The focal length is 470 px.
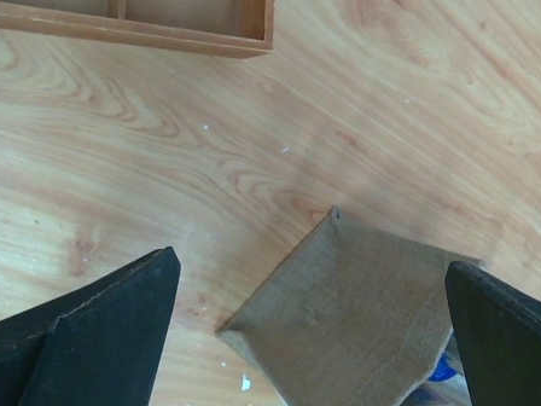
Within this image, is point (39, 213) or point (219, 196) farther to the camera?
point (219, 196)

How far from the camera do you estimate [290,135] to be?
36.5 cm

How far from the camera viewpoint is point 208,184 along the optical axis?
1.128ft

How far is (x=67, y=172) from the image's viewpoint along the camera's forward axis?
0.998ft

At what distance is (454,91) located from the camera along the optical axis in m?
0.43

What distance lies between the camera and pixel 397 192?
41.9 centimetres

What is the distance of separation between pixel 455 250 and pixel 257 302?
0.725 feet

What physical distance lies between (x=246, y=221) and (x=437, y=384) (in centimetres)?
17.5

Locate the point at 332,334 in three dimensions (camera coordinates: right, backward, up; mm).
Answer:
(41, -307, -86)

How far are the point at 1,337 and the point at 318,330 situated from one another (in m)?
0.26

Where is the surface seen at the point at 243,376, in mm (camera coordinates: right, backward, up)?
(-22, -383, -140)

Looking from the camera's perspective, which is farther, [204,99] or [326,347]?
[204,99]

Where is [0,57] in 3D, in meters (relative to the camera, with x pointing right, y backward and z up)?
(-0.153, -0.280, 0.083)

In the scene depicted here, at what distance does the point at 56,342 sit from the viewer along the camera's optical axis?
8.6cm

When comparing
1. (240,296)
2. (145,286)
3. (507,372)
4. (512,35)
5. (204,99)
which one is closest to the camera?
(507,372)

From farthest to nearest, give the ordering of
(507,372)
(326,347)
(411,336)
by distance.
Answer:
(326,347) > (411,336) > (507,372)

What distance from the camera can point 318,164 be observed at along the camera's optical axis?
37.9 centimetres

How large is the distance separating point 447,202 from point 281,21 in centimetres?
23.4

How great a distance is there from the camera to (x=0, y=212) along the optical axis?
11.53 inches

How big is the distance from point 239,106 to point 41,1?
13.4 cm

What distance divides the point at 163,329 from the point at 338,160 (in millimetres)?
269

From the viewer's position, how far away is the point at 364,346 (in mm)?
284
